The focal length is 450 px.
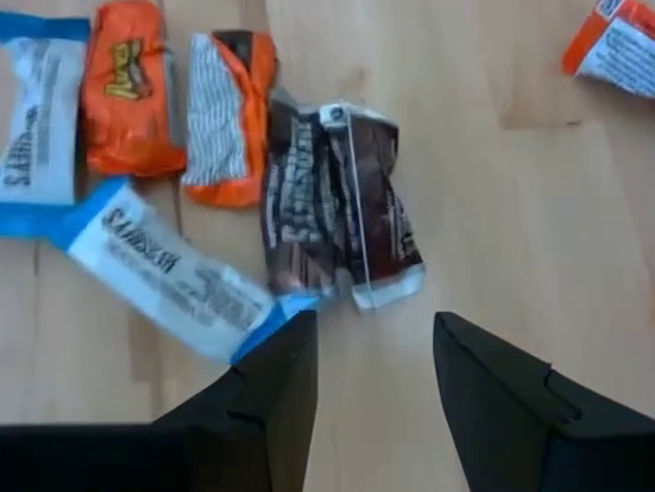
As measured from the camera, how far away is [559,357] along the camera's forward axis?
0.539ft

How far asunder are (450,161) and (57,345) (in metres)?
0.17

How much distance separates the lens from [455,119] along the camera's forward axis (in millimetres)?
184

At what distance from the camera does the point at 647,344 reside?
0.542 ft

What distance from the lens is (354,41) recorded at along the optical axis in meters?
0.19

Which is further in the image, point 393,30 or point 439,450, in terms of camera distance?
point 393,30

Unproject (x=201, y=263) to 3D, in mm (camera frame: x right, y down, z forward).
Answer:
(-44, 6, 159)

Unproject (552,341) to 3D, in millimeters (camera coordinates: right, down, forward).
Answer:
(84, 36, 166)

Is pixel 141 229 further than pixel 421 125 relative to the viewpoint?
No

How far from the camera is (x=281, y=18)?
0.20 m

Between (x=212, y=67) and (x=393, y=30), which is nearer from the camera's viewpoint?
(x=212, y=67)

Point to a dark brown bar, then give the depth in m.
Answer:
[340, 201], 0.161 m

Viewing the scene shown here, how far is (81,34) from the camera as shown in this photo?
0.18 metres

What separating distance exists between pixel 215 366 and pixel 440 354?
0.312 ft

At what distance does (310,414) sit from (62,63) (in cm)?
16.4

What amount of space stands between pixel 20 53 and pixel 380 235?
152 millimetres

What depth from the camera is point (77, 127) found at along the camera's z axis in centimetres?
17.0

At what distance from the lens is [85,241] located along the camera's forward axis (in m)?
0.15
